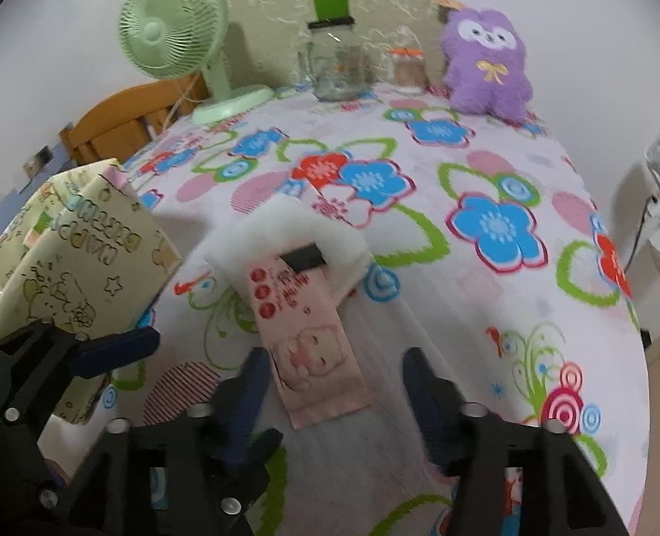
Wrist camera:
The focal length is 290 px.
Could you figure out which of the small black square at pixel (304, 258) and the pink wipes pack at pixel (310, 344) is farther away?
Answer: The small black square.
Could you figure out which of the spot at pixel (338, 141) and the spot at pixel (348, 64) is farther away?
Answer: The spot at pixel (348, 64).
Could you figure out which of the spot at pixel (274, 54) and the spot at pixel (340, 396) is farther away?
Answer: The spot at pixel (274, 54).
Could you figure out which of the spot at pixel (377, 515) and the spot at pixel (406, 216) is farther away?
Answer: The spot at pixel (406, 216).
